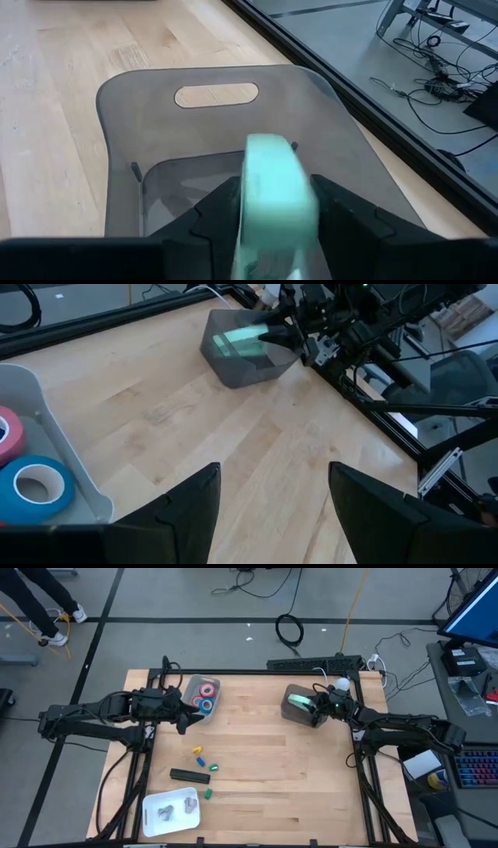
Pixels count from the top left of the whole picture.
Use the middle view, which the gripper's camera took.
Forward distance along the tool axis, fingertips to the blue roll at (35, 488) in mm?
126 mm

does the gripper need to shift right to line up with the blue roll at (35, 488)
(yes/no)
no

